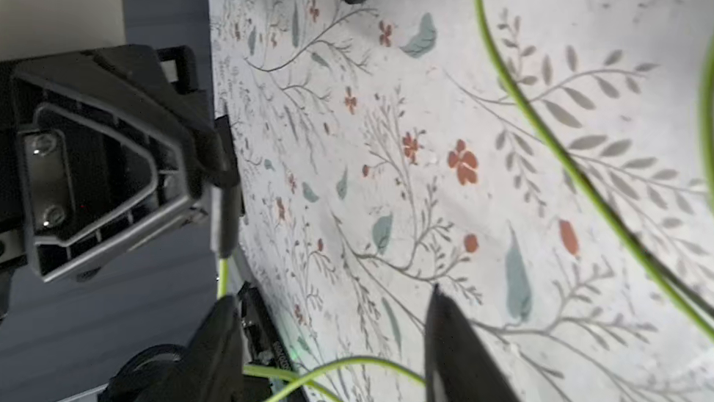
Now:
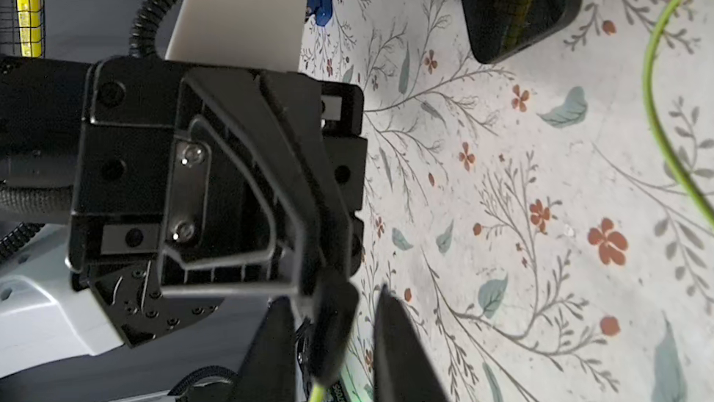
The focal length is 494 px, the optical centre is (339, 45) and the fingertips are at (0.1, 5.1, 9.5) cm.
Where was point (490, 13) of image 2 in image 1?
out of view
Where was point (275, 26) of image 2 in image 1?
[93, 8]
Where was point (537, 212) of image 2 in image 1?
[408, 144]
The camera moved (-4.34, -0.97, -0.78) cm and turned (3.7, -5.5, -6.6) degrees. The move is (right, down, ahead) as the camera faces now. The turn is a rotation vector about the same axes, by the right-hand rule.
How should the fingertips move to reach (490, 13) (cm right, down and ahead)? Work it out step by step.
In image 1: out of view, so can't triangulate
Estimated depth ≈ 24.7 cm
Right of the camera = (x - centre x) * depth / focal length = (490 - 339) * 24.7 / 494 = 7.5 cm
Down from the camera = (y - centre y) * depth / focal length = (13 - 45) * 24.7 / 494 = -1.6 cm
Offset = (right, down, depth) - fingertips = (7.5, -1.6, 24.7) - (0.1, 5.1, 9.5) = (7.4, -6.7, 15.2) cm
Would the fingertips close on that exact spot? no
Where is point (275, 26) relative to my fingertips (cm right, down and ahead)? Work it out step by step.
In image 1: (93, 8)
Lens distortion: small
Corrected for the turn = (93, 8) rotated by (-3.7, 5.5, 6.6) degrees = (154, 17)
Shift in x = 154 - 275 = -121 px
Pixels from centre = 154 - 339 = -185 px
Depth = (focal length * move right - pixels from centre * move ahead) / shift = (494 * (-4.34) - (-185) * (-0.78)) / (-121) = (-2143.96 - 144.3) / (-121) = -2288.26 / (-121) = 18.9 cm
Right of the camera = (x - centre x) * depth / focal length = (275 - 339) * 18.9 / 494 = -2.4 cm
Down from the camera = (y - centre y) * depth / focal length = (26 - 45) * 18.9 / 494 = -0.7 cm
Offset = (right, down, depth) - fingertips = (-2.4, -0.7, 18.9) - (0.1, 5.1, 9.5) = (-2.5, -5.8, 9.4) cm
Would the fingertips close on that exact spot? no
